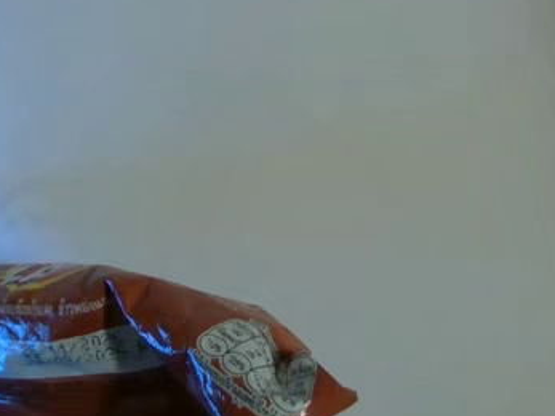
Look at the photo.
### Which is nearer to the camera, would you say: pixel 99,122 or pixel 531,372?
pixel 99,122

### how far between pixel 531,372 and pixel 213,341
222 mm

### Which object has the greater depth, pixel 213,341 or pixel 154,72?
pixel 154,72

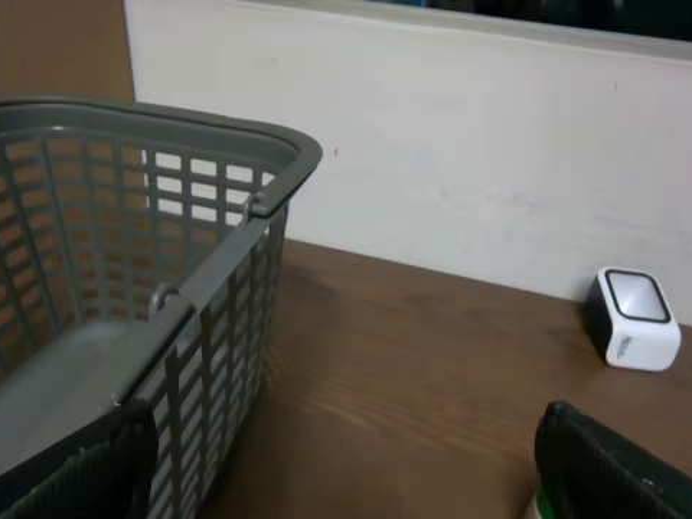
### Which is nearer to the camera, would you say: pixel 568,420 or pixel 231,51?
pixel 568,420

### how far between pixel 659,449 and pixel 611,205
328 mm

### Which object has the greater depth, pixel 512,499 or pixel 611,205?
pixel 611,205

